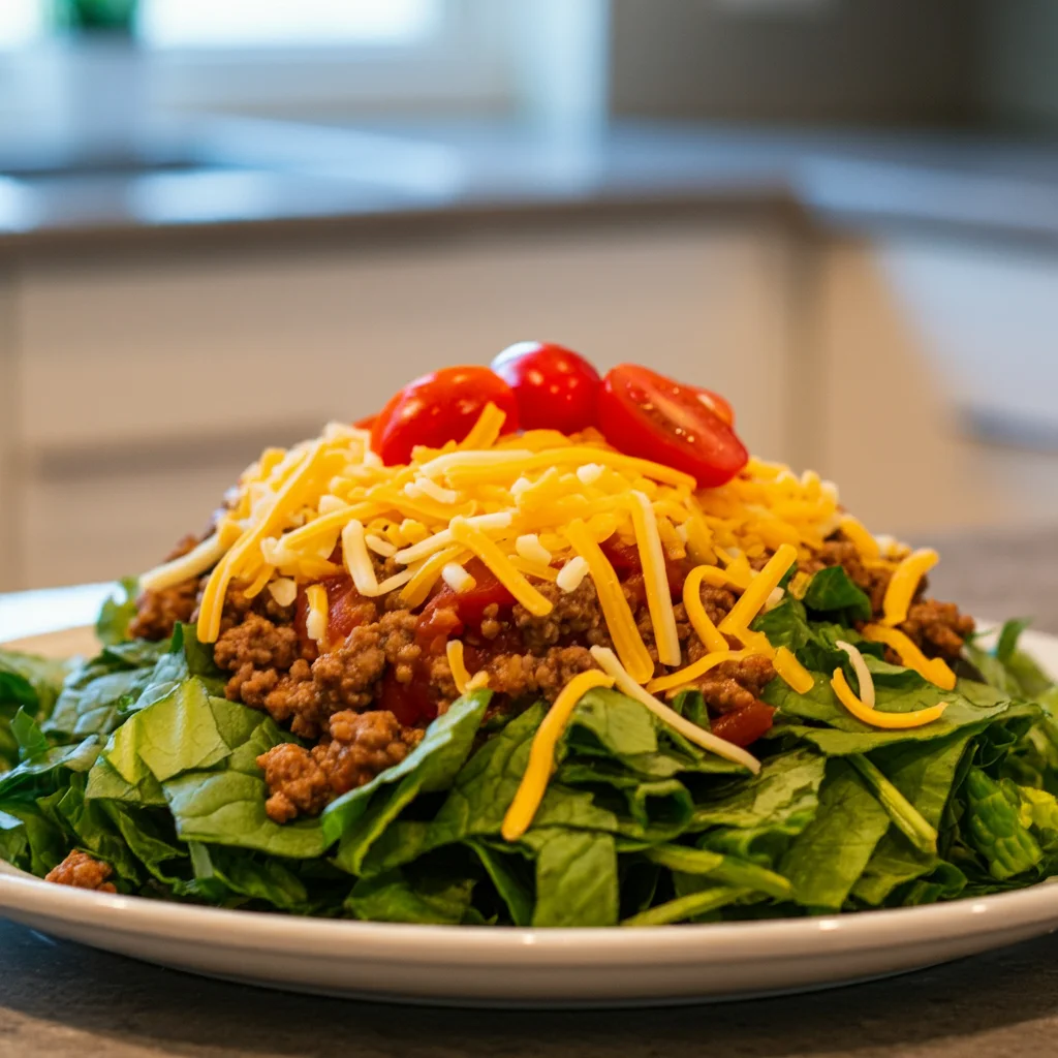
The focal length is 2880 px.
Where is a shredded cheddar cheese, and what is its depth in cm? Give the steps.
Position in the image: (547, 753)
Opposite edges: (504, 838), (591, 668)
Span in the image = sqrt((591 - 504)^2 + (838 - 668)^2) = 191 px
Real span ≈ 3.5 cm
Depth = focal length * real span / span in the image = 2880 * 3.5 / 191 = 52.8 cm
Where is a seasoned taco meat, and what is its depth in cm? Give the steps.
Position in the image: (83, 873)
Opposite edges: (49, 871), (113, 882)
Span in the image = sqrt((113 - 49)^2 + (882 - 871)^2) = 65 px
Real span ≈ 1.2 cm
Depth = focal length * real span / span in the image = 2880 * 1.2 / 65 = 53.2 cm
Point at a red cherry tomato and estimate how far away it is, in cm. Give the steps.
Position in the image: (667, 426)
Opposite edges: (602, 385), (741, 469)
Span in the image = sqrt((741 - 602)^2 + (469 - 385)^2) = 162 px
Real span ≈ 3.4 cm
Depth = focal length * real span / span in the image = 2880 * 3.4 / 162 = 60.4 cm
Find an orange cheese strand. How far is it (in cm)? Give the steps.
Position in the image: (253, 540)
Opposite edges: (198, 635), (322, 441)
Span in the image = sqrt((322 - 198)^2 + (635 - 441)^2) = 230 px
Real span ≈ 4.8 cm
Depth = focal length * real span / span in the image = 2880 * 4.8 / 230 = 60.1 cm
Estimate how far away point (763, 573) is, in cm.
58.2
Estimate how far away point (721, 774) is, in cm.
54.4
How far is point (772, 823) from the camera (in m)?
0.521
